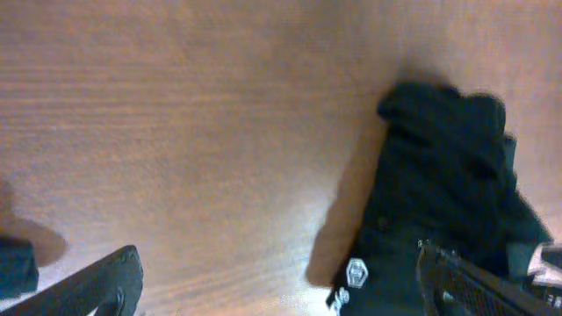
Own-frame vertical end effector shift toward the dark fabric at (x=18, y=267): down
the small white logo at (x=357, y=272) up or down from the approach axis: down
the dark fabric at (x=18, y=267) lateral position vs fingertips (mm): left 187
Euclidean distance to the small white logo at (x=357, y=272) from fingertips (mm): 197
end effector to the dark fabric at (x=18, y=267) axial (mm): 75
